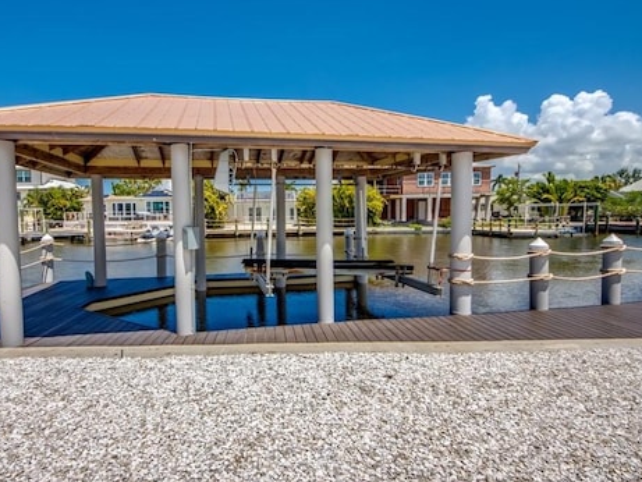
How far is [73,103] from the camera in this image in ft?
18.3

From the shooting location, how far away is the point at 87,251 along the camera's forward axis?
24.3 meters

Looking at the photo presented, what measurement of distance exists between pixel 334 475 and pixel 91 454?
5.77 feet

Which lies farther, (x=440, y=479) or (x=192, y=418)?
(x=192, y=418)

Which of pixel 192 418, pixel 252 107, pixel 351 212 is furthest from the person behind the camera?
pixel 351 212

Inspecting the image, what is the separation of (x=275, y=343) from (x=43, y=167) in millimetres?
5473

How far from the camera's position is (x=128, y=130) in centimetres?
461

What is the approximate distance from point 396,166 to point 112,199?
131 feet

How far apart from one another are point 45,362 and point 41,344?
1.90ft

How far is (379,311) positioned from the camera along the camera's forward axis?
8.93 metres

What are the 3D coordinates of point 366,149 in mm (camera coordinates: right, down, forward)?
(616, -1276, 5846)

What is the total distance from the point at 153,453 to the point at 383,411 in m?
1.92

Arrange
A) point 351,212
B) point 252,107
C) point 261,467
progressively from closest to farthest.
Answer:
point 261,467
point 252,107
point 351,212

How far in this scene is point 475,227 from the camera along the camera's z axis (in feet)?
126

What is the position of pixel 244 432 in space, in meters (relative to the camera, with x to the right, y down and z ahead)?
(-0.62, 1.52, 3.33)

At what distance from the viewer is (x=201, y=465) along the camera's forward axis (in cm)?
288

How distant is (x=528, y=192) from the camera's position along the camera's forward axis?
156 feet

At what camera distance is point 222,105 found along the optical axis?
6845mm

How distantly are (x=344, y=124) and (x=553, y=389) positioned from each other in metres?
4.08

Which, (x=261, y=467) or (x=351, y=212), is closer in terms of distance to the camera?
(x=261, y=467)

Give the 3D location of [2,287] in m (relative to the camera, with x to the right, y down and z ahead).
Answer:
(-3.86, 0.57, 4.65)

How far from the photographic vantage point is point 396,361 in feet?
16.1

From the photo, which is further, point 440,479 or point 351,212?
point 351,212
